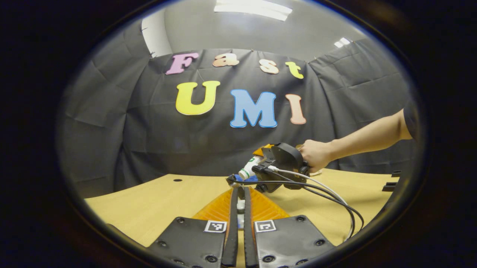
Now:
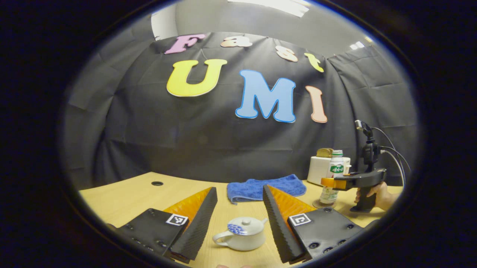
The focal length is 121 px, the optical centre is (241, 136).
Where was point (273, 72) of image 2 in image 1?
[257, 87]
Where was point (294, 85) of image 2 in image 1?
[274, 97]
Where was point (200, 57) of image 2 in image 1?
[198, 78]
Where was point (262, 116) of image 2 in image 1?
[250, 125]
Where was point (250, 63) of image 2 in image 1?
[239, 81]
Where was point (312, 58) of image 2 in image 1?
[293, 66]
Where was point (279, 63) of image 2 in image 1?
[262, 77]
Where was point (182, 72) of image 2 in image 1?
[186, 94]
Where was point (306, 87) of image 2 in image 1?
[286, 95]
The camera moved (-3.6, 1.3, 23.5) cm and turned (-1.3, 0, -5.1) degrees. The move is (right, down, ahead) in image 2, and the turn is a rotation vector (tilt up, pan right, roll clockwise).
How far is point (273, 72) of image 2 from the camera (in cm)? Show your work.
Same point in image 1: (257, 87)
Lens distortion: too large to triangulate
Estimated depth ≈ 66.0 cm
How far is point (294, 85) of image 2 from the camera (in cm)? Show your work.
Same point in image 1: (274, 97)
Lens distortion: too large to triangulate
Estimated depth ≈ 66.2 cm
